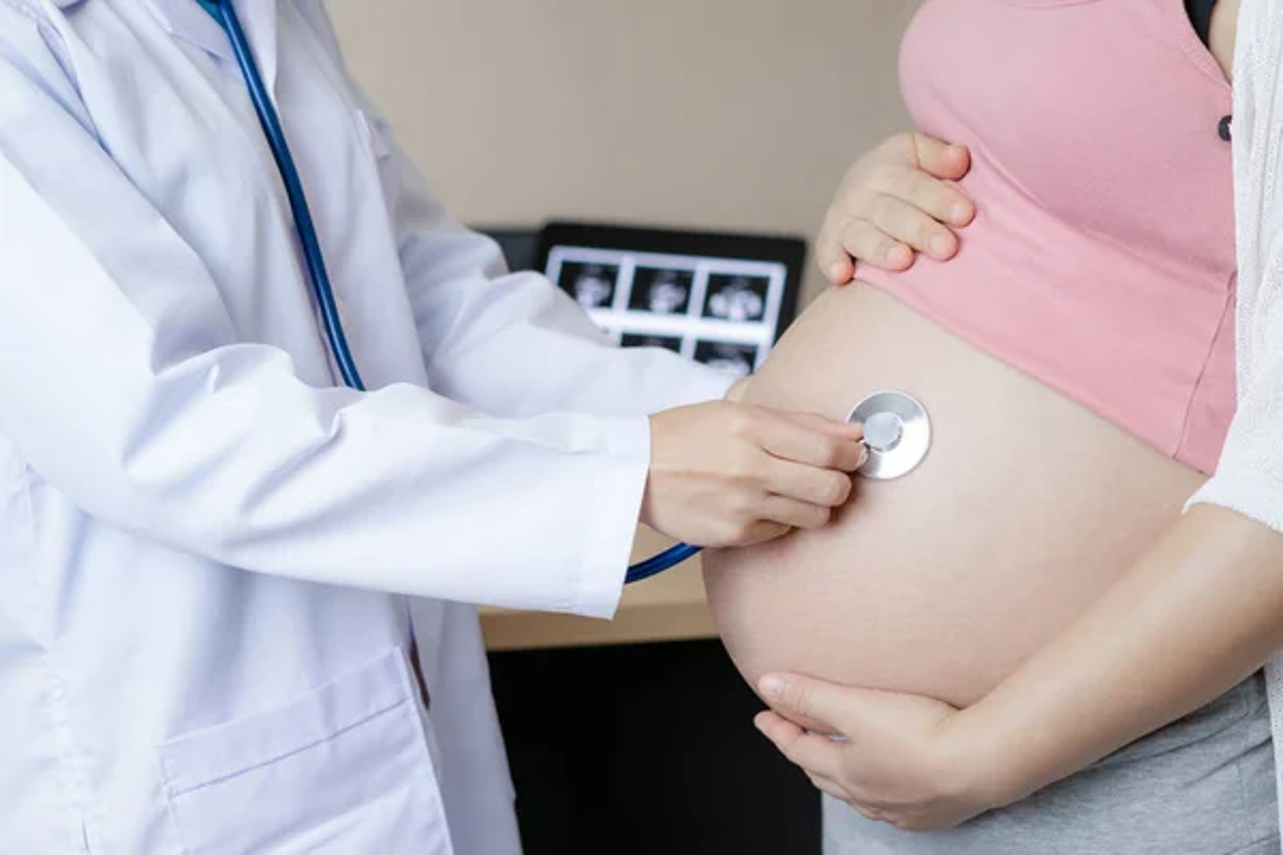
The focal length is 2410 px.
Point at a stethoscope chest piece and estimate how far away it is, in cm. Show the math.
Location: (892, 434)
Opposite edges: (890, 392), (894, 477)
Size in pixels = sqrt((894 - 890)^2 + (477 - 392)^2) = 85 px
Physical size: about 4.5 cm
Distance from the camera = focal length * physical size / size in pixels = 2410 * 4.5 / 85 = 127.6 cm
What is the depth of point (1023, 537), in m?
1.23
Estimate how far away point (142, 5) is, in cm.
138.3
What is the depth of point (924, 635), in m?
1.25
